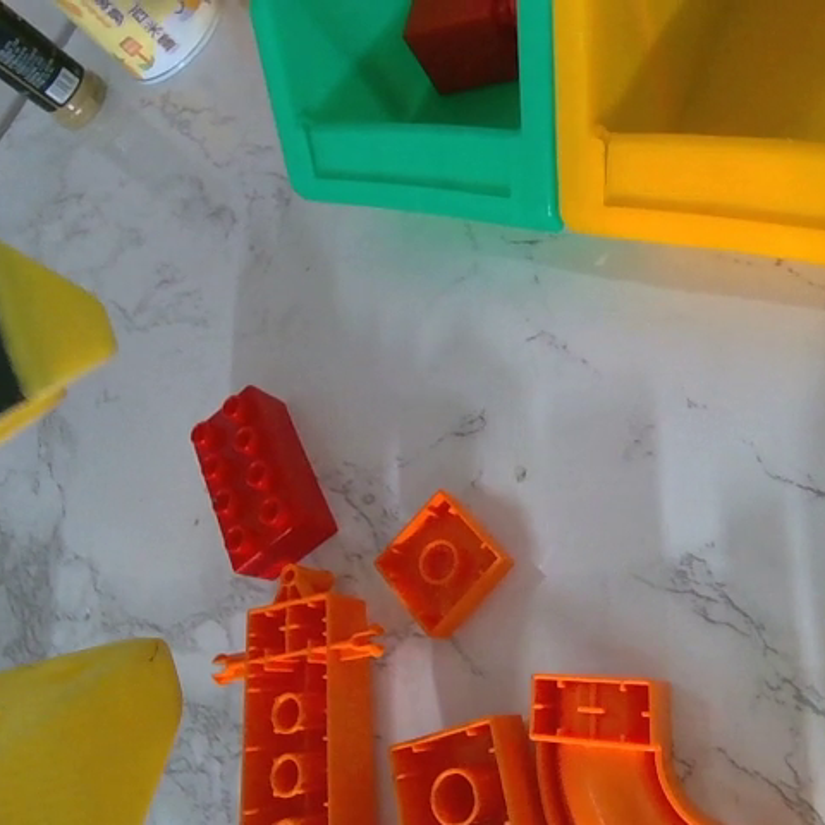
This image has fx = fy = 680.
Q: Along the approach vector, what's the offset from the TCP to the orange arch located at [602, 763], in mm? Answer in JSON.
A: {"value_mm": 44}
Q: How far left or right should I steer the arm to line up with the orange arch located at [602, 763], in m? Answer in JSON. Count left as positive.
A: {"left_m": -0.022}
